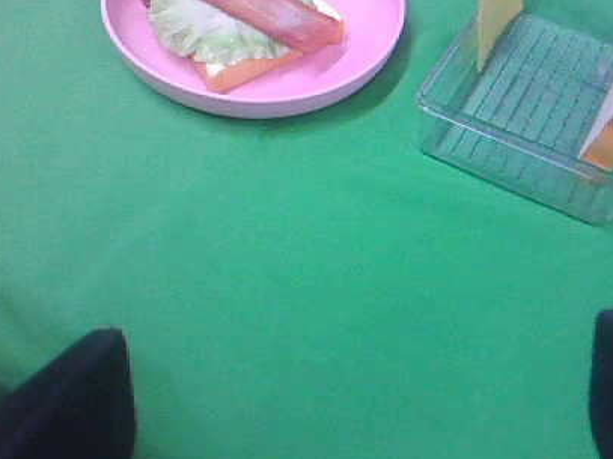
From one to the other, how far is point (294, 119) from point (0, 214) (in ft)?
0.59

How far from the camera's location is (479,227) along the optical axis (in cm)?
43.3

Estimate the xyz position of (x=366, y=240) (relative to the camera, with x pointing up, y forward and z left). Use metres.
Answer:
(-0.006, 0.426, -0.034)

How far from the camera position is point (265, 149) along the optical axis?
0.46 m

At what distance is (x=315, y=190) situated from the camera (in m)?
0.45

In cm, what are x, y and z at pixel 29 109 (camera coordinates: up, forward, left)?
(7.6, 47.8, 17.2)

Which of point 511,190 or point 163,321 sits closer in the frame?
point 163,321

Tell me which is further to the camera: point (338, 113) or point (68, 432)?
point (338, 113)

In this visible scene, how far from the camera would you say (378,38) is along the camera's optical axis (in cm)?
50.9

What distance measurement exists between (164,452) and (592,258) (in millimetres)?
251

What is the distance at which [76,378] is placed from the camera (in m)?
0.10

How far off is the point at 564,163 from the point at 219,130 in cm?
20.9

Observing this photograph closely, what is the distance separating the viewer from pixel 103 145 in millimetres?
462

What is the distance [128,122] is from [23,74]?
0.274 ft

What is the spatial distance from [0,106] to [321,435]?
28.7 cm

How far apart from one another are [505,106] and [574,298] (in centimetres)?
14.9

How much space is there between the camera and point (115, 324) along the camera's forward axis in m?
0.39

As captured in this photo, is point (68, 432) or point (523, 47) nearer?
point (68, 432)

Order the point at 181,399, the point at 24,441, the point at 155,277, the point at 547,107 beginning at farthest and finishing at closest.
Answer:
1. the point at 547,107
2. the point at 155,277
3. the point at 181,399
4. the point at 24,441

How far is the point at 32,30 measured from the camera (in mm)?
522

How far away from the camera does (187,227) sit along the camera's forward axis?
0.43 metres

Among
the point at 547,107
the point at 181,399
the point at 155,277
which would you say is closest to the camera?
the point at 181,399

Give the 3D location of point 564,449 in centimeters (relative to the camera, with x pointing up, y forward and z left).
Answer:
(-10.3, 35.9, -12.2)
